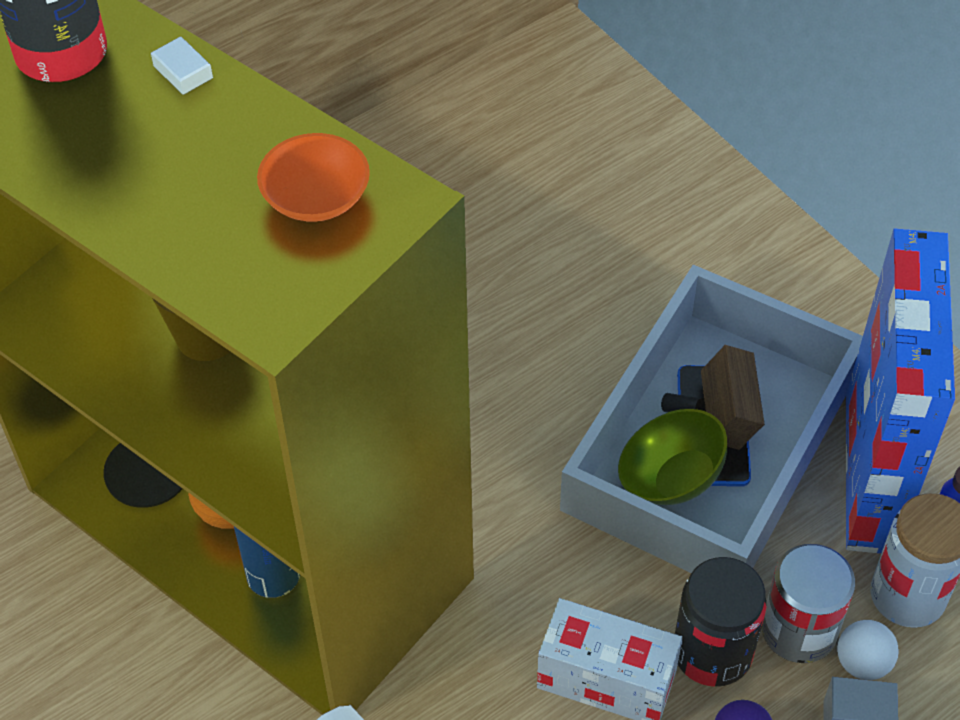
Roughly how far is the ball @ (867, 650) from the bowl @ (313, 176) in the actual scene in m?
0.73 m.
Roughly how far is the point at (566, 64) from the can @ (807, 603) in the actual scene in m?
0.83 m.
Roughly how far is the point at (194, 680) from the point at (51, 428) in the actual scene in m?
0.30 m.
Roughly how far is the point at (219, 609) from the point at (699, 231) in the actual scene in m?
0.70 m.
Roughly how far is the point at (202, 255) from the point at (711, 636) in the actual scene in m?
0.63 m.
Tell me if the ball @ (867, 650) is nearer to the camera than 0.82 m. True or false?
False.
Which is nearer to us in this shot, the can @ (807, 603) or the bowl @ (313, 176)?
The bowl.
